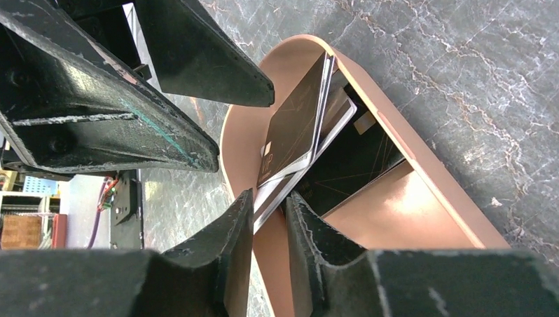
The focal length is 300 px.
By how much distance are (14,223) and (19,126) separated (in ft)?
12.370

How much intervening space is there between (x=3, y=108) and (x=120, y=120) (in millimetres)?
42

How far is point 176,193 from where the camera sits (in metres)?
0.337

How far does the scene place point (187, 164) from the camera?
0.118m

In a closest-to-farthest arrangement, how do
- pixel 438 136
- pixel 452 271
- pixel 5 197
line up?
pixel 452 271
pixel 438 136
pixel 5 197

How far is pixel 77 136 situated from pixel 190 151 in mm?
58

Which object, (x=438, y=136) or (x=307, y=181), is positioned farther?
(x=307, y=181)

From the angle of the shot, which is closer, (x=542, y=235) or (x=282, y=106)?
(x=542, y=235)

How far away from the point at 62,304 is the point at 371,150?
0.143 m

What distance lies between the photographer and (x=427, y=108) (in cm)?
15.3

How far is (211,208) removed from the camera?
0.282m

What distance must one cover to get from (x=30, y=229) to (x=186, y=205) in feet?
11.902

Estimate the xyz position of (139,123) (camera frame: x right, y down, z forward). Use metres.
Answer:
(-0.053, -0.013, 0.113)

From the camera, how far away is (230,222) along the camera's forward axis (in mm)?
99

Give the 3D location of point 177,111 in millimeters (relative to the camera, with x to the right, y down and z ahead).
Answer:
(-38, -17, 111)

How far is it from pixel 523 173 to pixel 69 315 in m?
0.151

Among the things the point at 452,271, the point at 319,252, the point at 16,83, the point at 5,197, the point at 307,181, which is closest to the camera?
the point at 452,271

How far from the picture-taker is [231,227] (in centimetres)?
9.4

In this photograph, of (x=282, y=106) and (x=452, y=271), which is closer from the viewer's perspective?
(x=452, y=271)

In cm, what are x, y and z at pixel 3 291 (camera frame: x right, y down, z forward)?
(-2.8, 1.4, 3.0)

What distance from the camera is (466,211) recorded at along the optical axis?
4.29 inches

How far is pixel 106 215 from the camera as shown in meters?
0.503

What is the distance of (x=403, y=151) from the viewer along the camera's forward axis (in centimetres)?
11.4
